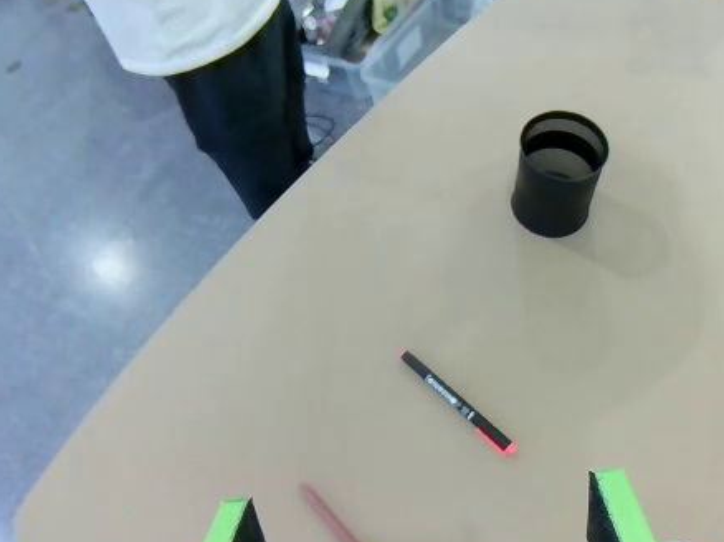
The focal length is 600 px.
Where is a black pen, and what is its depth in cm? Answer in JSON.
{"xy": [448, 394], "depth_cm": 53.2}
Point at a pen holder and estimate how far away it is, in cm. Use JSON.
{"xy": [562, 146], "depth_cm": 55.7}
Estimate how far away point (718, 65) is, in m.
0.683
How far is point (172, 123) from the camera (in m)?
1.931
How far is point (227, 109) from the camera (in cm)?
93.2
